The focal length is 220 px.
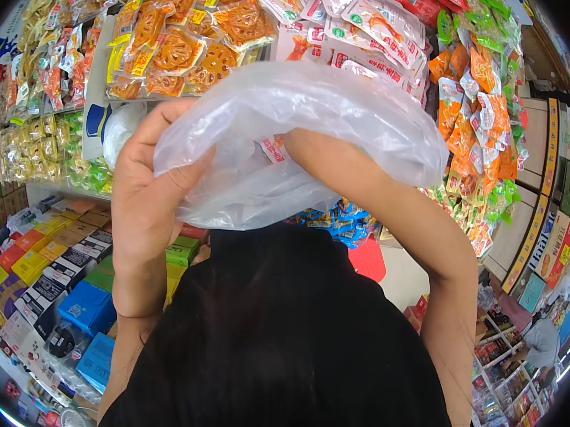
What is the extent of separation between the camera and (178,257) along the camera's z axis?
0.963m

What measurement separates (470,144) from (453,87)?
0.351 feet

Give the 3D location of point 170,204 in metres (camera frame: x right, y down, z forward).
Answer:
(-0.064, -0.006, 0.110)

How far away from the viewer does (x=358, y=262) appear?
0.936 metres

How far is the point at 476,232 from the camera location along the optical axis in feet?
1.642

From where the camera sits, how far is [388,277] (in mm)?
936

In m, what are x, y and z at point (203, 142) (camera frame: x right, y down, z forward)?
(-0.038, -0.034, 0.096)

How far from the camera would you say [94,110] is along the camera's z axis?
0.262m

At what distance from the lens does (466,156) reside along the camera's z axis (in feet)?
0.953

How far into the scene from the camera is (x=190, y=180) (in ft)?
0.362

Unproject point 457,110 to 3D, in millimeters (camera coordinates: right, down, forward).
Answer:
(296, -177, 255)

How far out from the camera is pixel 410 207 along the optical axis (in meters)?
0.208

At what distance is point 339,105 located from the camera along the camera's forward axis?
78mm
